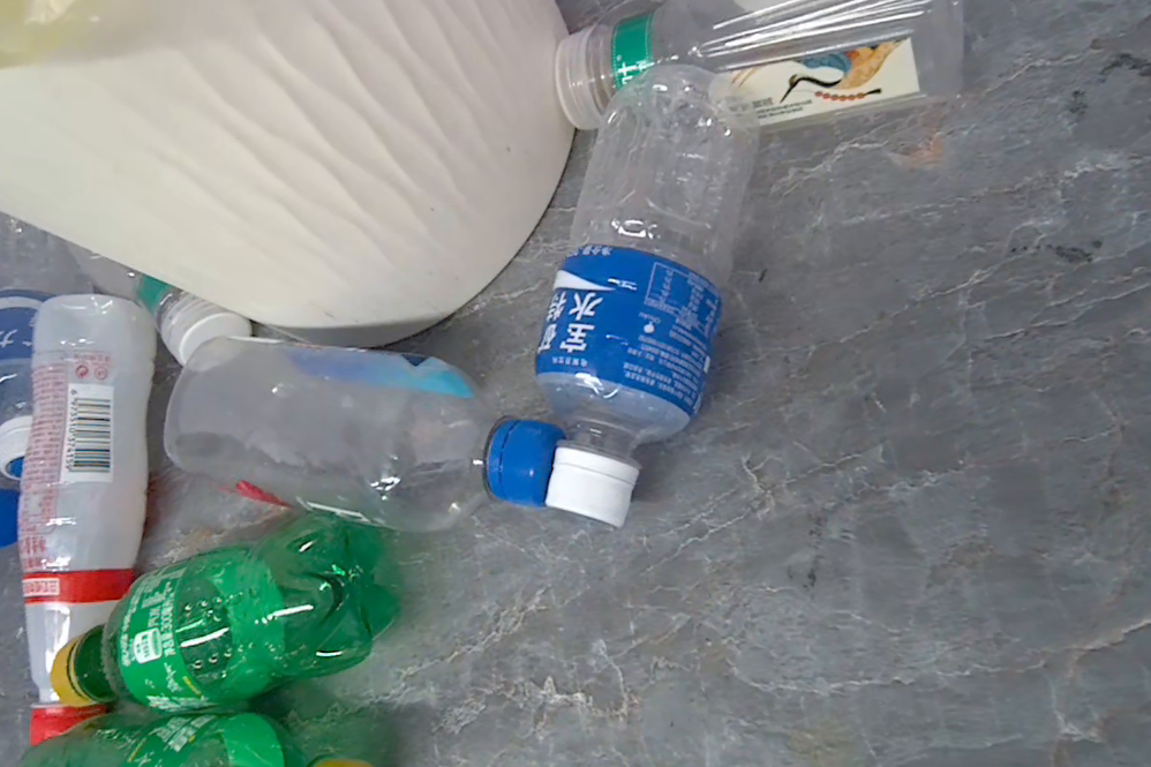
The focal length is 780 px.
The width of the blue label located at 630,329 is 59 millimetres.
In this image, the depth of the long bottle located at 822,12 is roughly 277 millimetres.
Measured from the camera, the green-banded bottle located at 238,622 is 299 millimetres away.
